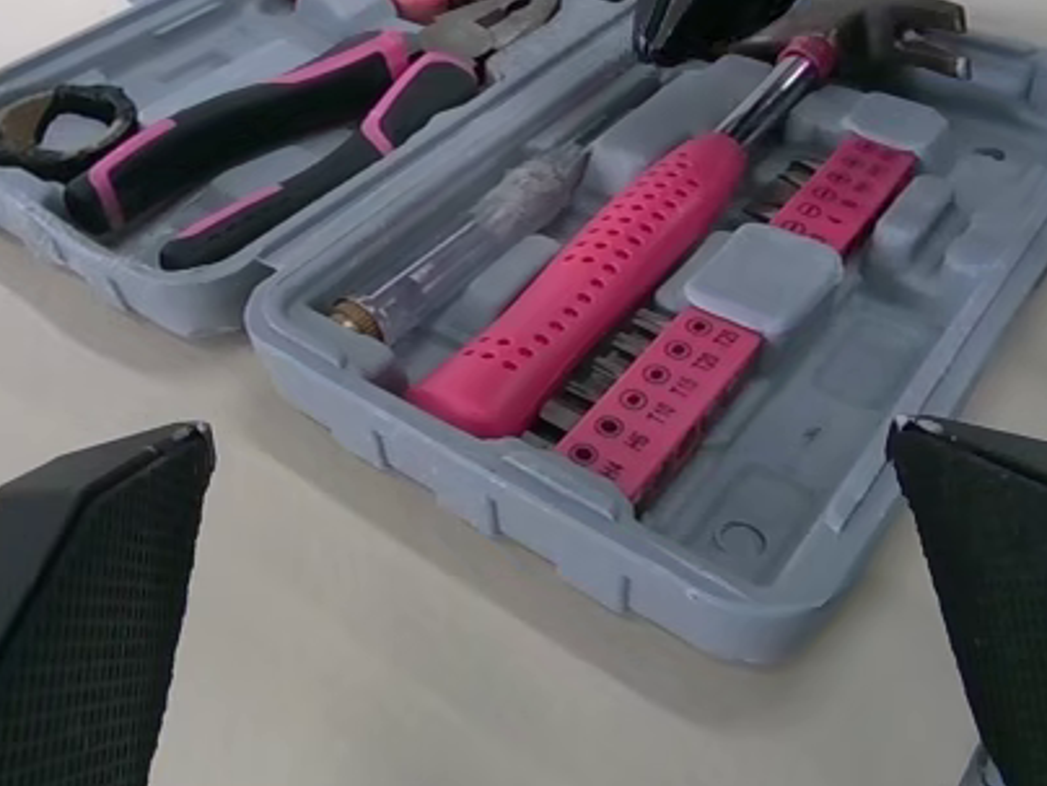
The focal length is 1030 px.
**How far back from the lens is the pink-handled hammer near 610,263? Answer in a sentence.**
Along the camera's viewing axis, the pink-handled hammer near 610,263 is 19.8 cm out.

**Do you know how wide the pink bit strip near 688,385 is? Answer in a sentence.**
Edge to edge, the pink bit strip near 688,385 spans 1.7 cm.

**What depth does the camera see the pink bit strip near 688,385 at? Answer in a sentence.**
The pink bit strip near 688,385 is at a depth of 17.8 cm.

